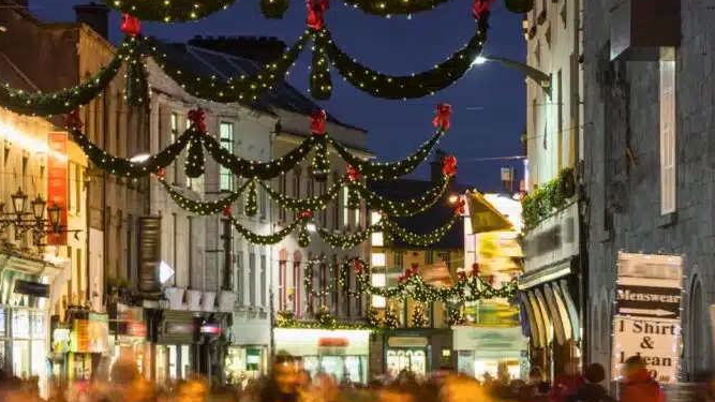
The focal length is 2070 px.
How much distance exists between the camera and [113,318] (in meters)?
53.4

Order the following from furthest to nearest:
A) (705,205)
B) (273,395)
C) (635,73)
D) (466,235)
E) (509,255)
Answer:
(466,235)
(509,255)
(635,73)
(705,205)
(273,395)

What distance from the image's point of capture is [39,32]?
49.9 m

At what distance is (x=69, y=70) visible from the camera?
50.2 m

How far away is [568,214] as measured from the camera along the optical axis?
37.7 meters

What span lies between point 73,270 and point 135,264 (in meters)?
9.30

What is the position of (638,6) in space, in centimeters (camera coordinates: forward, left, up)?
(2519, -341, 235)

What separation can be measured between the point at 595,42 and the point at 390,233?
64.1ft

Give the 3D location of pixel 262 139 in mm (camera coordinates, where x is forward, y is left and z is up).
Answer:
(75565, 3482, 2230)

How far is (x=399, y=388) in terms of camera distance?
59.7 ft

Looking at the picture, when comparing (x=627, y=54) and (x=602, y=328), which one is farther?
(x=602, y=328)

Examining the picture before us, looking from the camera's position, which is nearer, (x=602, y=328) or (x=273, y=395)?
(x=273, y=395)

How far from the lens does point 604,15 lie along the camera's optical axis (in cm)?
3085

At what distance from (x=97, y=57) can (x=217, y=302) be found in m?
17.5

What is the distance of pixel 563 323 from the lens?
135 ft

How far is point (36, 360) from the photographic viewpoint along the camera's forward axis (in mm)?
43653

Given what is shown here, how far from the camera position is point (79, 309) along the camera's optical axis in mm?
48124

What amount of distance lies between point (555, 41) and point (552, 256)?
4.40 metres

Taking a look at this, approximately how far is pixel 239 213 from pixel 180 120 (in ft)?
30.9

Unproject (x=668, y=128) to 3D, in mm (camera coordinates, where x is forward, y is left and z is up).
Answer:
(26273, -3930, 922)

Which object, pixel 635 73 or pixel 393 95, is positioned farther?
pixel 635 73

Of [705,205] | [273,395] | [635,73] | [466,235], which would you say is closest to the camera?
[273,395]

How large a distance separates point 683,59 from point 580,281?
40.7 feet
